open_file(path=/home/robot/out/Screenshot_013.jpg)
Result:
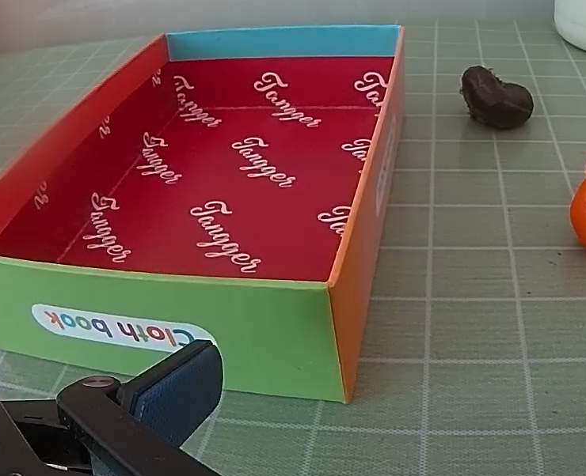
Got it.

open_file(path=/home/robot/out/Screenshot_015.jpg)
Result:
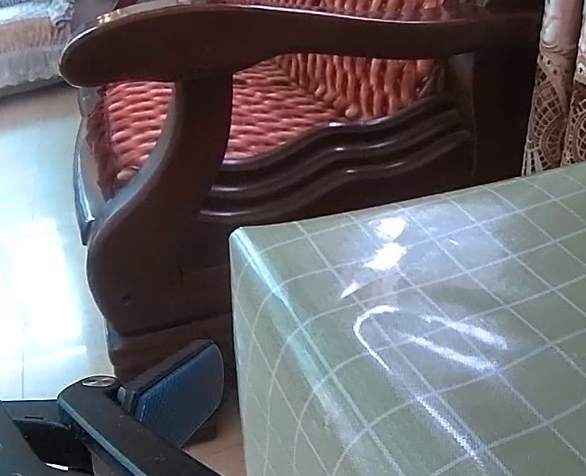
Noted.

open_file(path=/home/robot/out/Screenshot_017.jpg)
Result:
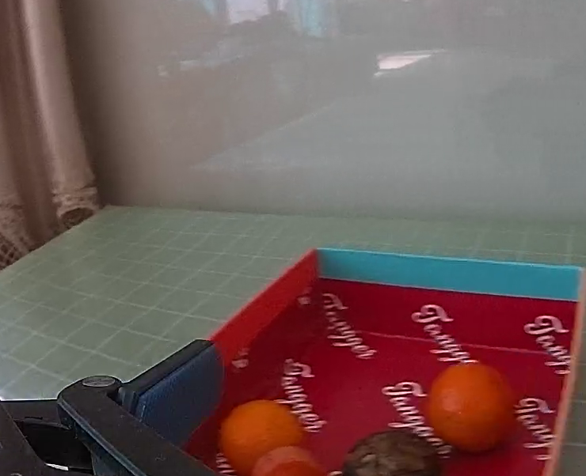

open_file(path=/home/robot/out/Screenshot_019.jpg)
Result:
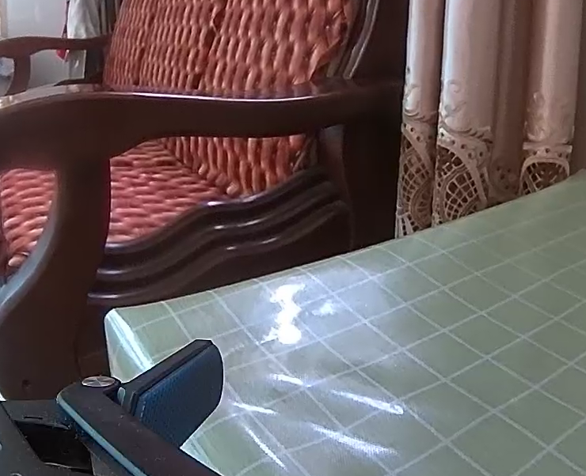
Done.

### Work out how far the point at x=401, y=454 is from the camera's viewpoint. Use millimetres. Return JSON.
{"value_mm": 253}

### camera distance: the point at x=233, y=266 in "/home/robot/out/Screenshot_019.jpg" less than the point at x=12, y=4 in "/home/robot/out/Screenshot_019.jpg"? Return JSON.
{"value": true}

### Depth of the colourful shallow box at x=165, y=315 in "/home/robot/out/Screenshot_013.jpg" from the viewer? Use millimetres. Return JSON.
{"value_mm": 189}

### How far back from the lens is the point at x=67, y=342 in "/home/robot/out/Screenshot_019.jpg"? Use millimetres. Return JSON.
{"value_mm": 637}

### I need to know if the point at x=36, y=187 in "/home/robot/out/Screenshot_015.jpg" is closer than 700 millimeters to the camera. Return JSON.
{"value": false}

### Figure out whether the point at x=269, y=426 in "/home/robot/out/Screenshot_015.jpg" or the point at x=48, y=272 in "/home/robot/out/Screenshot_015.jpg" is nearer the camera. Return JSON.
{"value": "point at x=269, y=426 in \"/home/robot/out/Screenshot_015.jpg\""}

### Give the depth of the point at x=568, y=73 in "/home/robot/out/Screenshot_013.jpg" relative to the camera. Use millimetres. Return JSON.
{"value_mm": 390}

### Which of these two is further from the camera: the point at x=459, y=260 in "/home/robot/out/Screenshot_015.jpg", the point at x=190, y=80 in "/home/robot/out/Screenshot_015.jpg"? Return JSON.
{"value": "point at x=190, y=80 in \"/home/robot/out/Screenshot_015.jpg\""}

